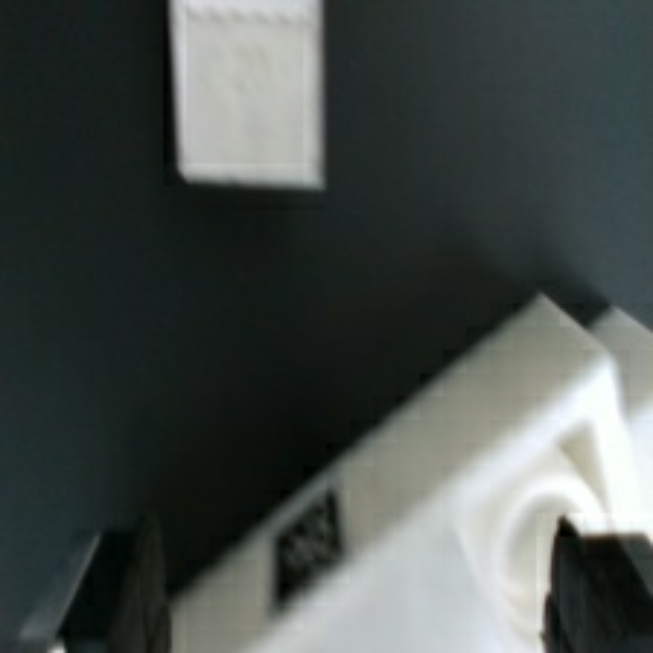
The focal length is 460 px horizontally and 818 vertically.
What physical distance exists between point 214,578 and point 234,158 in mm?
81

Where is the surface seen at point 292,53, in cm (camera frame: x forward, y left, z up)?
(9.6, 0.8, 3.1)

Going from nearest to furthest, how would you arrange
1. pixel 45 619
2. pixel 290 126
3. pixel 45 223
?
pixel 45 619 < pixel 290 126 < pixel 45 223

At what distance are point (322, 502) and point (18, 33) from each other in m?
0.108

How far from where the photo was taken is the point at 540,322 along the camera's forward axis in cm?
13.4

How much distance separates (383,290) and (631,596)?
78mm

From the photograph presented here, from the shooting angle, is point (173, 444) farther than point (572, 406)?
Yes

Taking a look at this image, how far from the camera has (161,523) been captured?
0.143 m

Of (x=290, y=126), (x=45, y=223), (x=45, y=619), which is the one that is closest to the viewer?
(x=45, y=619)

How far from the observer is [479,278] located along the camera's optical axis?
13.8 centimetres

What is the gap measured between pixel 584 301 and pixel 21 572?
0.591 feet

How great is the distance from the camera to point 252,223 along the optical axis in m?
0.131

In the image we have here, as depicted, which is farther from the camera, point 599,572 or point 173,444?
point 173,444

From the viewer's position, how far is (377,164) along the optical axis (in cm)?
13.1

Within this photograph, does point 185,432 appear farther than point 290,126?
Yes

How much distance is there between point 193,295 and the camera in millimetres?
133

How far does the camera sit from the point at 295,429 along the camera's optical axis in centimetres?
14.2

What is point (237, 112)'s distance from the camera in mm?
97

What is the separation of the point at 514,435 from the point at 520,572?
1.46 inches

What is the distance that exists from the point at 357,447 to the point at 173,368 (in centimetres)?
5.7

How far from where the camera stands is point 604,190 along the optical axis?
137 millimetres

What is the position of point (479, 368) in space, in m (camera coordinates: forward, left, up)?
(0.136, -0.044, -0.008)

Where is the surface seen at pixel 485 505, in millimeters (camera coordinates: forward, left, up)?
(120, -40, -27)
